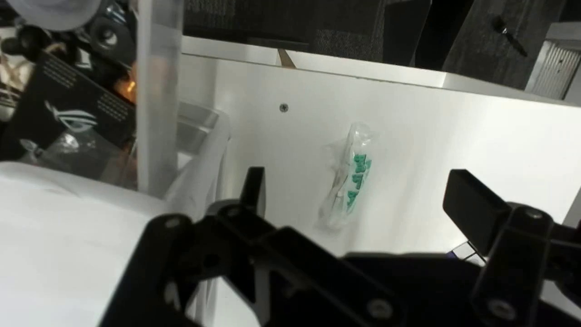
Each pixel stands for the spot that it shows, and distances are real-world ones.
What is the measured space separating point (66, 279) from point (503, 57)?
1.25 meters

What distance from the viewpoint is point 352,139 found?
0.31 meters

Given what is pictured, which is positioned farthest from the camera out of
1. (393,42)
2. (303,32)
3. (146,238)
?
(303,32)

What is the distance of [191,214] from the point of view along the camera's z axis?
0.499 feet

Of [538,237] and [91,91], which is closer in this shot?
[538,237]

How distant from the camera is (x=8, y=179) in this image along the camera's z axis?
0.400 ft

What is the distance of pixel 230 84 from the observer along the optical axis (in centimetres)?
28.7

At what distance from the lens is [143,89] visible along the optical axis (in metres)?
0.13

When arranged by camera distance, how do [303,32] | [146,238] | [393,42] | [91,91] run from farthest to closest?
[303,32], [393,42], [91,91], [146,238]

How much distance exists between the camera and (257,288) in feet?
0.32

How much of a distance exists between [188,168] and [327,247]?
0.684ft

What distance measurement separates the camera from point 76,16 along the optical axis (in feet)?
0.49

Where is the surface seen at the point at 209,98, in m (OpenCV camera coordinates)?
(-0.072, -0.058, 0.290)

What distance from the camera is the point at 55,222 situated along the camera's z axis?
129 millimetres

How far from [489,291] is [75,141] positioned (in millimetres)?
176

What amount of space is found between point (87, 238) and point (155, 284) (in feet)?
0.23

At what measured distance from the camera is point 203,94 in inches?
11.38

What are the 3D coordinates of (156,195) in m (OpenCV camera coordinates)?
(-0.062, 0.014, 0.152)

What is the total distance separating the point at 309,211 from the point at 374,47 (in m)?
0.84

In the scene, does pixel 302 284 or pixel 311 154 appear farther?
pixel 311 154

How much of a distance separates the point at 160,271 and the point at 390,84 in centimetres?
26.0

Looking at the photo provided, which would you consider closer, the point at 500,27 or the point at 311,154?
the point at 311,154

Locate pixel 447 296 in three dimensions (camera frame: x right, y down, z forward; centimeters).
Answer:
(3.8, 3.2, 8.1)
